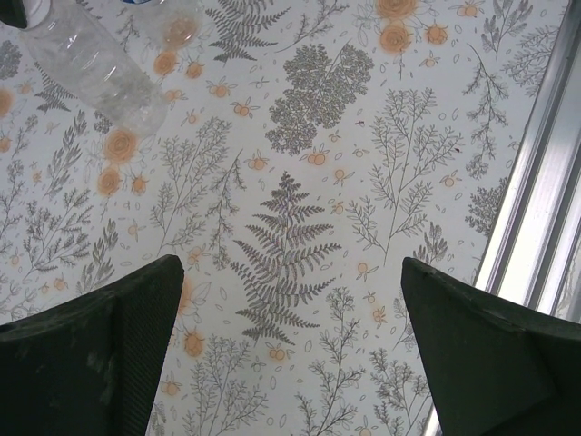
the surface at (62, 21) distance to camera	260 millimeters.
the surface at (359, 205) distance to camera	325 millimeters.
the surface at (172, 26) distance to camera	390 millimeters.
